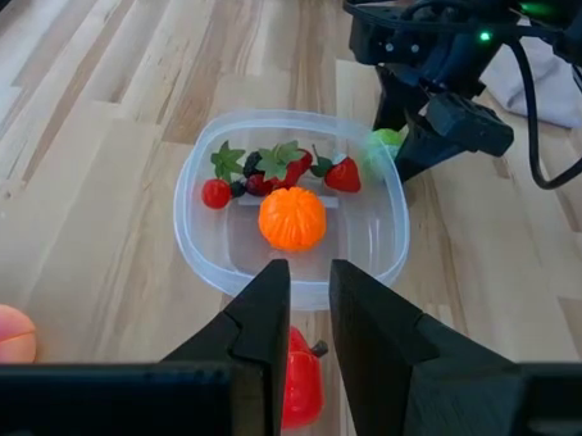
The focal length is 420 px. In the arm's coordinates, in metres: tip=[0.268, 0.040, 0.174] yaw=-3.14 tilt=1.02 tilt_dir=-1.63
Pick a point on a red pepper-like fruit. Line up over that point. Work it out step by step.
Red pepper-like fruit: at (301, 375)
Going straight down, the gripper lands at: (266, 429)
Offset right in the picture ≈ 0.017 m
Offset up in the picture ≈ 0.022 m
Picture right, in the arm's axes = (cos(yaw), sin(yaw)) = (cos(-3.14), sin(-3.14)) = (-1.000, -0.002)
Picture up, in the arm's axes = (-sin(yaw), cos(yaw)) = (0.002, -1.000)
Move = offset right * picture right + offset up * picture up = 0.017 * (-1.000, -0.002) + 0.022 * (0.002, -1.000) = (-0.017, -0.022) m
Target = tip + move = (0.268, 0.040) + (-0.017, -0.022) = (0.251, 0.018) m
Length of the move = sqrt((-0.017)^2 + (-0.022)^2) = 0.028 m
Lined up before the move (within 0.02 m)? 0.028 >= 0.02, so no
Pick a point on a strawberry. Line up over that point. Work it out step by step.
Strawberry: at (344, 175)
Going straight down, the gripper lands at: (266, 429)
Offset right in the picture ≈ 0.060 m
Offset up in the picture ≈ 0.191 m
Picture right, in the arm's axes = (cos(yaw), sin(yaw)) = (cos(-3.14), sin(-3.14)) = (-1.000, -0.002)
Picture up, in the arm's axes = (-sin(yaw), cos(yaw)) = (0.002, -1.000)
Move = offset right * picture right + offset up * picture up = 0.060 * (-1.000, -0.002) + 0.191 * (0.002, -1.000) = (-0.060, -0.191) m
Target = tip + move = (0.268, 0.040) + (-0.060, -0.191) = (0.208, -0.151) m
Length of the move = sqrt((-0.060)^2 + (-0.191)^2) = 0.200 m
Lined up before the move (within 0.02 m)? 0.200 >= 0.02, so no
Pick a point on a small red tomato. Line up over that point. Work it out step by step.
Small red tomato: at (217, 194)
Going straight down, the gripper lands at: (266, 429)
Offset right in the picture ≈ -0.046 m
Offset up in the picture ≈ 0.169 m
Picture right, in the arm's axes = (cos(yaw), sin(yaw)) = (cos(-3.14), sin(-3.14)) = (-1.000, -0.002)
Picture up, in the arm's axes = (-sin(yaw), cos(yaw)) = (0.002, -1.000)
Move = offset right * picture right + offset up * picture up = -0.046 * (-1.000, -0.002) + 0.169 * (0.002, -1.000) = (0.046, -0.169) m
Target = tip + move = (0.268, 0.040) + (0.046, -0.169) = (0.314, -0.129) m
Length of the move = sqrt(0.046^2 + (-0.169)^2) = 0.175 m
Lined up before the move (within 0.02 m)? 0.175 >= 0.02, so no
